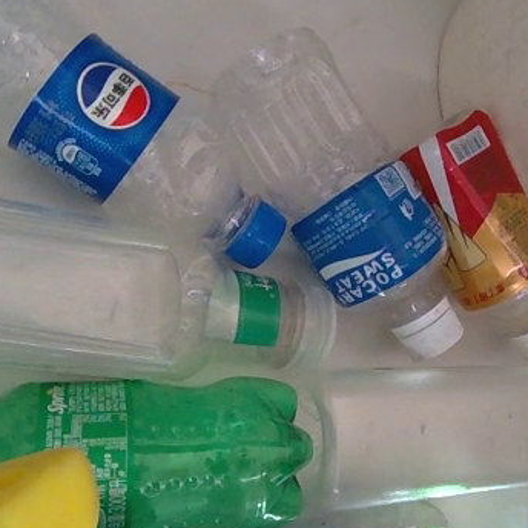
> From the camera's angle, does the Pepsi bottle at (92,102) head right if it's pushed away from the Pocari Sweat bottle at (346,217)?
1. no
2. yes
1
> Is the Pepsi bottle at (92,102) closest to the left or right edge of the photo?
1. right
2. left
2
> For a person standing opposite the camera and facing it, which side of the red-labelled bottle at (491,217) is the green bottle at (146,455) on from their point of view, left or right?
1. right
2. left
1
> With respect to the green bottle at (146,455), does a leftward slide of the gripper in the camera image move it away from it or toward it?
1. away from it
2. toward it
2
